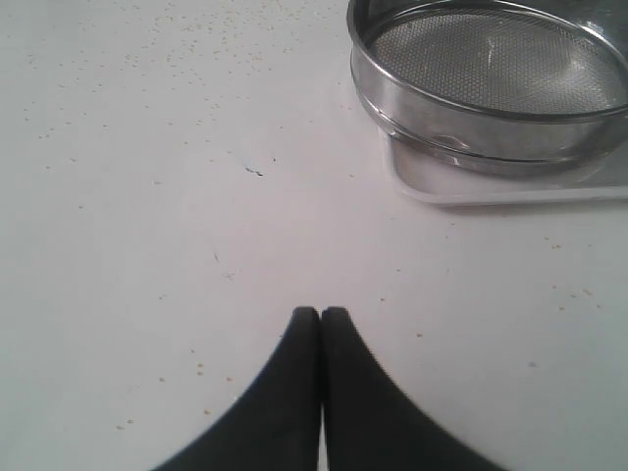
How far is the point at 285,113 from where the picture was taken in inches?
14.08

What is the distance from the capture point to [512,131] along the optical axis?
262 mm

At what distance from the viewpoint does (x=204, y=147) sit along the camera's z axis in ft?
1.103

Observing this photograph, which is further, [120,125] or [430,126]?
[120,125]

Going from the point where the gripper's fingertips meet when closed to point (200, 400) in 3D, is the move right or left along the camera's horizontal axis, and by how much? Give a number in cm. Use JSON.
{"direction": "left", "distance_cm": 5.2}

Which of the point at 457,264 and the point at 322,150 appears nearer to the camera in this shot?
the point at 457,264

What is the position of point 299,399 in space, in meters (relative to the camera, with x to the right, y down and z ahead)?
(-0.002, 0.029, 0.077)

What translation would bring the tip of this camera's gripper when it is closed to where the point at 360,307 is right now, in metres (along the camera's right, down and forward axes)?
(0.023, 0.016, 0.128)

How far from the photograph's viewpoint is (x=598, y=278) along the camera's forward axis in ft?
0.837

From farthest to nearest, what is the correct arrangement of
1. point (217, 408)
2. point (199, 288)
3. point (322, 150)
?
point (322, 150) > point (199, 288) > point (217, 408)

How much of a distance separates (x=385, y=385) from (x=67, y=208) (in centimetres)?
27.9

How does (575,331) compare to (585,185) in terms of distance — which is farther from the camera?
(585,185)

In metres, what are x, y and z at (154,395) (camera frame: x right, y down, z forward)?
(-0.072, 0.083, 0.221)

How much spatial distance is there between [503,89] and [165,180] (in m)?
0.238

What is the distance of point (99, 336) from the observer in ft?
0.800

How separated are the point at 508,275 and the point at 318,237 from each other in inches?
4.13

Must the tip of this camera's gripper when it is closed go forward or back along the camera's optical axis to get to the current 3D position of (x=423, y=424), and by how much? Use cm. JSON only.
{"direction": "back", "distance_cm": 5.0}

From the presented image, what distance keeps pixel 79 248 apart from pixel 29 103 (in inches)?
6.49

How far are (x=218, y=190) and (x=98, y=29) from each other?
24.7cm

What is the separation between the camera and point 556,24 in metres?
0.379

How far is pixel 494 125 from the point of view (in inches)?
10.25

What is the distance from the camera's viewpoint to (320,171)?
1.040 ft

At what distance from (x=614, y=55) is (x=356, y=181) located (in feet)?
0.706

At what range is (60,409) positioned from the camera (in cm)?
21.9

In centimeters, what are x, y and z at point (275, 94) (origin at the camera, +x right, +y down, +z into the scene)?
(-2.9, -9.2, 37.2)

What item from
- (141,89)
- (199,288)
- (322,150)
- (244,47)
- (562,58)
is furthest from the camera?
(244,47)

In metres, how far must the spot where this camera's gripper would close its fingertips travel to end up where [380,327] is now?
0.127
